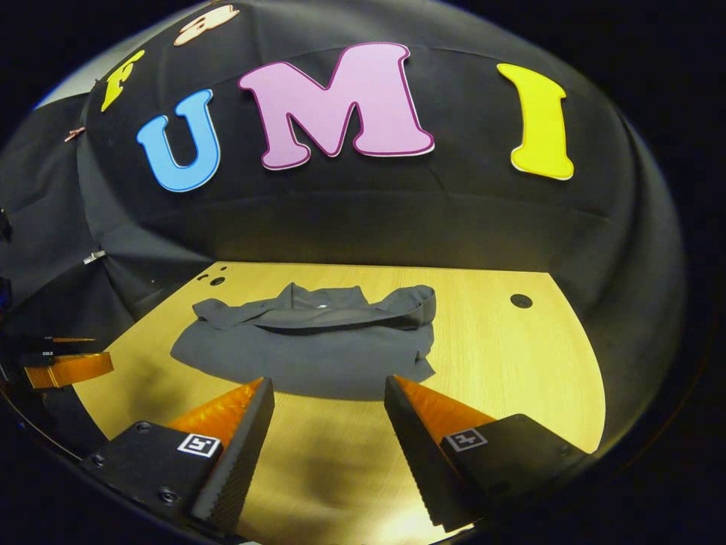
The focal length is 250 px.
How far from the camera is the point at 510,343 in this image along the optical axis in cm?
37.3

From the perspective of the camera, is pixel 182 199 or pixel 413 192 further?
pixel 182 199

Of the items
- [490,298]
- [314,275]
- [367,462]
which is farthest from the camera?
[314,275]

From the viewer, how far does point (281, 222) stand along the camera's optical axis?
1.950 feet

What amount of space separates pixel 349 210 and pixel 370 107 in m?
0.267

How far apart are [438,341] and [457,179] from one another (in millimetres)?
352

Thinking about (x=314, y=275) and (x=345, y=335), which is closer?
(x=345, y=335)

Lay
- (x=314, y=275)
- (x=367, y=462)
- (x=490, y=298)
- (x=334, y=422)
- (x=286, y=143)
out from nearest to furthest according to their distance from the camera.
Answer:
(x=367, y=462) < (x=334, y=422) < (x=286, y=143) < (x=490, y=298) < (x=314, y=275)

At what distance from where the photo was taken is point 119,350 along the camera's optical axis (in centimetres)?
38.5

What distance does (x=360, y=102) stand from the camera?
34.6 cm

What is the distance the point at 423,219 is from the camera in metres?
0.519

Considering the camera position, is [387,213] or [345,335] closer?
[345,335]

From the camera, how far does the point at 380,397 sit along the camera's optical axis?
30.1 cm

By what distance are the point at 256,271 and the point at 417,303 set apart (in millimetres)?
524

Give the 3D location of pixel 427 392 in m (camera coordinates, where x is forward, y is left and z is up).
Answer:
(0.119, -0.039, -0.075)

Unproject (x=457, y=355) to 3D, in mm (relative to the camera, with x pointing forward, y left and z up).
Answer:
(372, -167, -155)

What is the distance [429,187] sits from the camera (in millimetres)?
457

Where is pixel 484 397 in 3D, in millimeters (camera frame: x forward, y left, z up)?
(286, -191, -202)

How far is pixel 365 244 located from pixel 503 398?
49.0 centimetres

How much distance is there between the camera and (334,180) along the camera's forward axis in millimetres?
480

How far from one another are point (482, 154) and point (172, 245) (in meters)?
1.055

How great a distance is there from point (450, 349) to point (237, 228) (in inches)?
25.06

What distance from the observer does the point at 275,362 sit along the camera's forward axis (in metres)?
0.379
